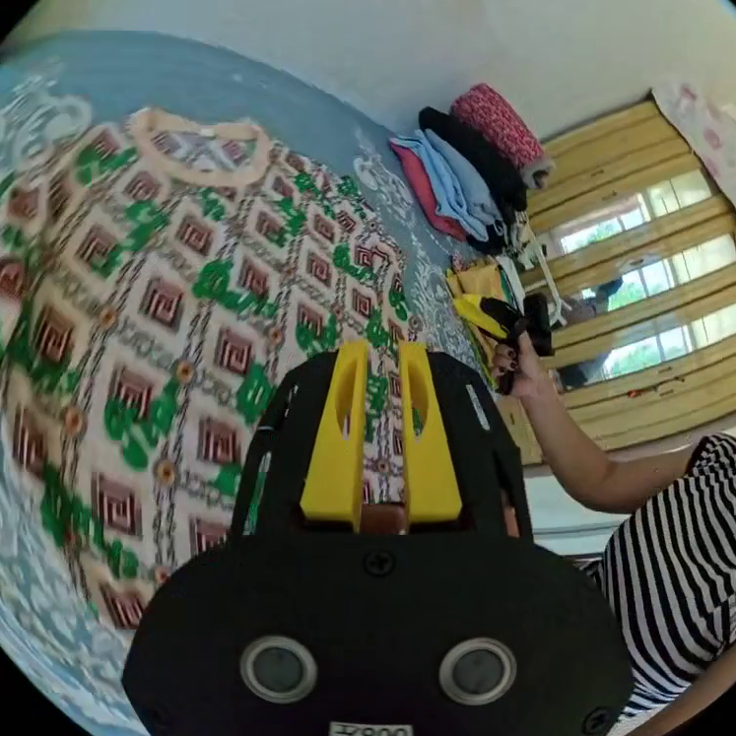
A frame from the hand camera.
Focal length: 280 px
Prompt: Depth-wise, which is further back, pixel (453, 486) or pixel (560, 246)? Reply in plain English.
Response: Looking at pixel (453, 486) and pixel (560, 246), the one further back is pixel (560, 246).

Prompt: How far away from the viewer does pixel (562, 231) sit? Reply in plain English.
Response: The estimated depth of pixel (562, 231) from the camera is 108.8cm.

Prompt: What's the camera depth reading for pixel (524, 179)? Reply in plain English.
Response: The camera sees pixel (524, 179) at a depth of 55.4cm.

